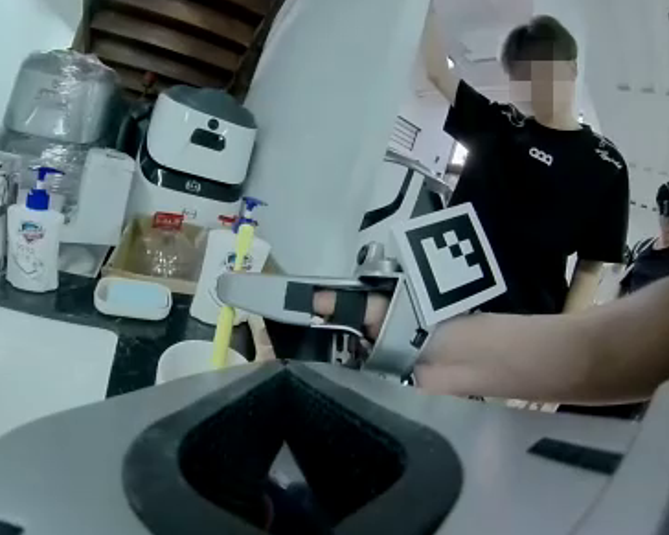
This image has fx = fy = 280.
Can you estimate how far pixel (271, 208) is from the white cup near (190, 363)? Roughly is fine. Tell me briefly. The actual distance between the white cup near (190, 363) and pixel (271, 208) is close to 1055 millimetres.
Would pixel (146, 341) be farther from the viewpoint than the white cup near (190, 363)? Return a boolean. true
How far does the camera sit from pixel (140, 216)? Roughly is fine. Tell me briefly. In this image, the depth of pixel (140, 216) is roughly 910 millimetres.
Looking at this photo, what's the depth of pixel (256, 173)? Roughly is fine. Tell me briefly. In camera coordinates, pixel (256, 173) has a depth of 1431 millimetres.
